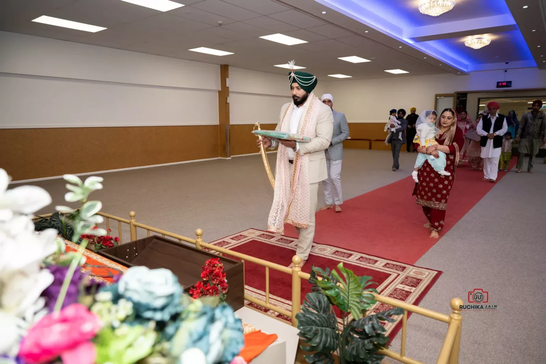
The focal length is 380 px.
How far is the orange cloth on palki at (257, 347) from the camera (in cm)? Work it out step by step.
Opposite edges: (245, 360), (275, 333)
Actual size ≈ 12.4 cm
Size in pixels = √((275 − 245)² + (360 − 333)²) = 40 px
Distance from the camera = focal length × actual size / size in pixels = 380 × 12.4 / 40 = 117.8 cm
